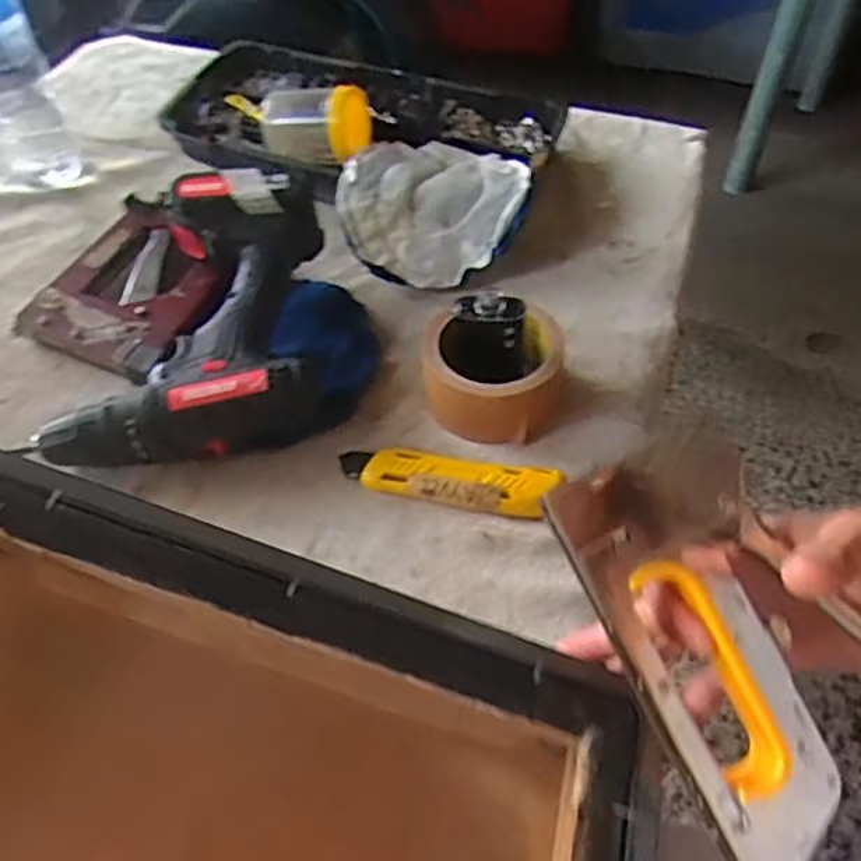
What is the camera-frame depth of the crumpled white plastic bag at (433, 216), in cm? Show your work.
Edge pixels: (335, 202), (526, 202)
True span parallel to the image plane ~ 15.7 cm
Span in pixels = 526 - 335 = 191 px
Focal length ~ 790 px
Distance = focal length * true span / span in pixels = 790 * 15.7 / 191 = 64.9 cm
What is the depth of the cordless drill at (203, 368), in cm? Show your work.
Edge pixels: (183, 174), (181, 460)
True span parallel to the image plane ~ 19.9 cm
Span in pixels = sqrt((183 - 181)**2 + (460 - 174)**2) = 286 px
Distance = focal length * true span / span in pixels = 790 * 19.9 / 286 = 55.0 cm
